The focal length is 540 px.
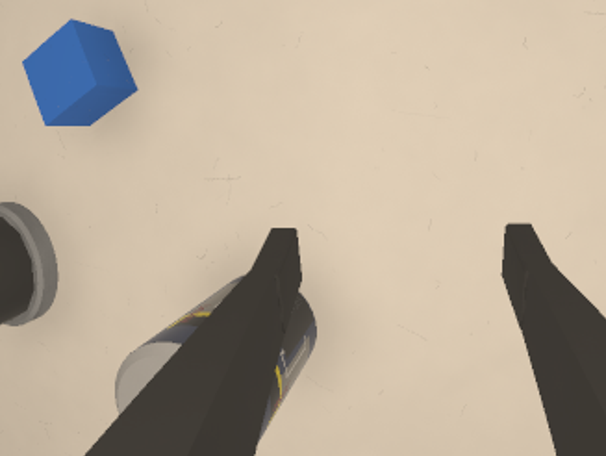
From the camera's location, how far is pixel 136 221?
33.8cm

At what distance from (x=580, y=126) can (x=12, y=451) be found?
1.709 feet

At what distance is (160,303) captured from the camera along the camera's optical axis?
34.4cm

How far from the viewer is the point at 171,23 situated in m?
0.310

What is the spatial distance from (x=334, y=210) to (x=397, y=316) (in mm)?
71

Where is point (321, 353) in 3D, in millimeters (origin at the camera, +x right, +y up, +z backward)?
(10, -76, -322)

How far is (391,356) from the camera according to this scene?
1.020 ft

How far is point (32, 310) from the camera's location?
1.155ft

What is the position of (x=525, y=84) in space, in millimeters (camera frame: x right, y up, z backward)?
(120, 78, -265)

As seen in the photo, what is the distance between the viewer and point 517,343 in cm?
29.1

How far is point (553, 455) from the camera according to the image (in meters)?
0.298

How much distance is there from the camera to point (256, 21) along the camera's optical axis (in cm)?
29.7
